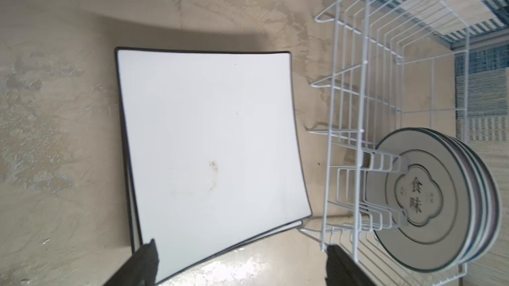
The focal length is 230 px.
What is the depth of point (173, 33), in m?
0.281
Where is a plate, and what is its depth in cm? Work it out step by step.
Pixel: (432, 191)
Edges: (379, 204), (472, 193)
Apparent size = sqrt((472 - 379)^2 + (204 - 193)^2) = 94 px
Actual size ≈ 13.5 cm
Distance = focal length * actual size / apparent size = 230 * 13.5 / 94 = 33.0 cm
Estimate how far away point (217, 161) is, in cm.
26.9
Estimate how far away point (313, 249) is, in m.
0.381
